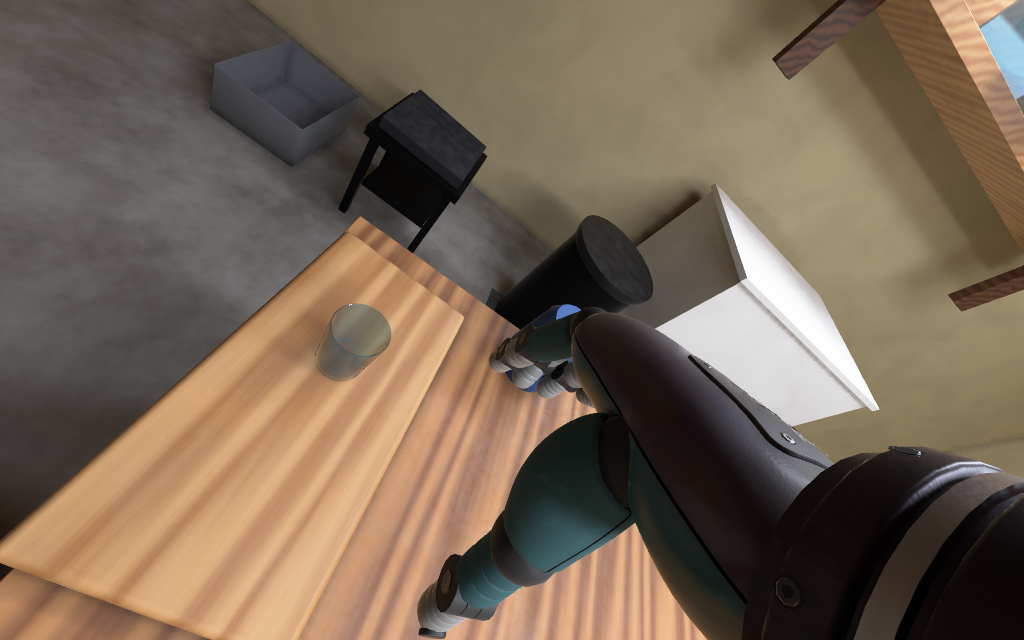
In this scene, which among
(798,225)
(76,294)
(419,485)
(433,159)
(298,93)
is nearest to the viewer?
(419,485)

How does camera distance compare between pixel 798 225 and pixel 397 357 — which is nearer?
pixel 397 357

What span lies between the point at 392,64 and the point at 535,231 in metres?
1.323

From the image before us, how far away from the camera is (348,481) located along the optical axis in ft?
1.571

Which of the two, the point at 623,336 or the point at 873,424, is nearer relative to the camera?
the point at 623,336

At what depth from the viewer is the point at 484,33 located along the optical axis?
2014 mm

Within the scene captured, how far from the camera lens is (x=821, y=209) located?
2.247m

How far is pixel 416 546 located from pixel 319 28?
273.4 cm

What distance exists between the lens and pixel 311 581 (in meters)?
0.412

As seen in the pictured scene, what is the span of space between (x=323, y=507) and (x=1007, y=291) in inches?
124.89

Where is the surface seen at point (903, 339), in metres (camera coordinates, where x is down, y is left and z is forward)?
(0.138, -2.780, 2.723)

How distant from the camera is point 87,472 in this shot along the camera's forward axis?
1.159 feet

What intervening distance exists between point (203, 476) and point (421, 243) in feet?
5.792

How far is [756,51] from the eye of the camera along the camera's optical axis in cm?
182.5

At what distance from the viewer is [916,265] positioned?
2349 mm

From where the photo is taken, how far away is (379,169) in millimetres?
1813

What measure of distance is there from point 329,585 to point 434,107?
182.1cm

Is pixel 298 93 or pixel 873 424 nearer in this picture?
pixel 298 93

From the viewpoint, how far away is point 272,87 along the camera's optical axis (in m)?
1.943

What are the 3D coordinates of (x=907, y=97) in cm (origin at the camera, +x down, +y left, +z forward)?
(-105.6, -187.8, 182.0)

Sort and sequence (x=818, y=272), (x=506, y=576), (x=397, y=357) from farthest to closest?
(x=818, y=272)
(x=397, y=357)
(x=506, y=576)

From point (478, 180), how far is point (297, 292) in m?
2.234

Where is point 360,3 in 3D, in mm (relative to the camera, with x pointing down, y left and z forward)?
(-1686, 807, 2043)
